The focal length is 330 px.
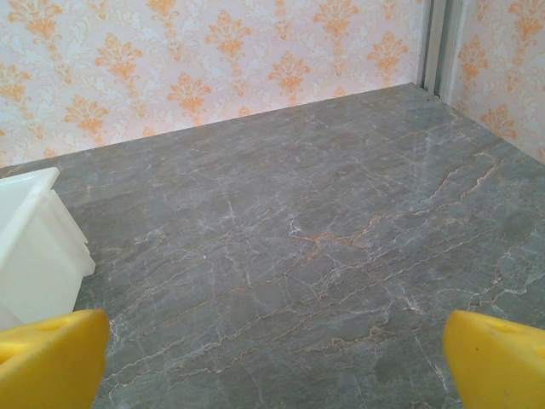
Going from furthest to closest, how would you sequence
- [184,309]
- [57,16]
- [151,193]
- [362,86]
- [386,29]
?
[362,86]
[386,29]
[57,16]
[151,193]
[184,309]

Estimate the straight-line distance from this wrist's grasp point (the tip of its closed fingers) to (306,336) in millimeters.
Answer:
109

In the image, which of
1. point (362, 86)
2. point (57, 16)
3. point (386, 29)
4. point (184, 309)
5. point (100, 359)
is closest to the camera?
point (100, 359)

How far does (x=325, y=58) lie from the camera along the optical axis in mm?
461

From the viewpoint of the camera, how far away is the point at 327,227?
10.30 inches

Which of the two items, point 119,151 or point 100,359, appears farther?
point 119,151

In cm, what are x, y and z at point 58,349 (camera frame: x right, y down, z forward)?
(-4.8, 3.3, 7.3)

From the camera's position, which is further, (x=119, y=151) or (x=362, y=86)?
(x=362, y=86)

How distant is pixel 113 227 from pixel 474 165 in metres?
0.33

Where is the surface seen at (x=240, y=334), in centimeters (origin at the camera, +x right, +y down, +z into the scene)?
(-2.1, 8.0, 20.0)

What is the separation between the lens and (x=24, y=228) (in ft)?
0.61

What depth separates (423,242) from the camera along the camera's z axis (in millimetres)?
235

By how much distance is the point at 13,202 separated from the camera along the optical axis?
23.3 centimetres

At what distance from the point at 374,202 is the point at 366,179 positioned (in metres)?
0.03

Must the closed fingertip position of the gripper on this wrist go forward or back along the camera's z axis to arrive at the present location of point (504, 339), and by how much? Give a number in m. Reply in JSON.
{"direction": "back", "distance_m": 0.020}

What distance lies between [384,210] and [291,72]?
28.0 centimetres

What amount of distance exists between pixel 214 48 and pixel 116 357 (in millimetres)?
374

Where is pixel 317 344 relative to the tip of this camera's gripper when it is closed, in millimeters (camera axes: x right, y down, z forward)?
(23, 45, 94)

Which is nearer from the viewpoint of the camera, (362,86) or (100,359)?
(100,359)

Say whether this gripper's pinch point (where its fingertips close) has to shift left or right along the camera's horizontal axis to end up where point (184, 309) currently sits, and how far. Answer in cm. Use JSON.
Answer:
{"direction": "left", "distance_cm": 6.1}

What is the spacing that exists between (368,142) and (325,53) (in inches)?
6.96

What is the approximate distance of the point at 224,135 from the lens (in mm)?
420

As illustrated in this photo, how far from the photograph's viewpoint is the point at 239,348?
0.19 meters

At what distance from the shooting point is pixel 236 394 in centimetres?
17.2

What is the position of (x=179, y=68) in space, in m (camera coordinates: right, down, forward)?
(-0.128, -0.176, 0.438)

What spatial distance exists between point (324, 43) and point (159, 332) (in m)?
0.41

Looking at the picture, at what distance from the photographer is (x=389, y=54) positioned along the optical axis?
0.47m
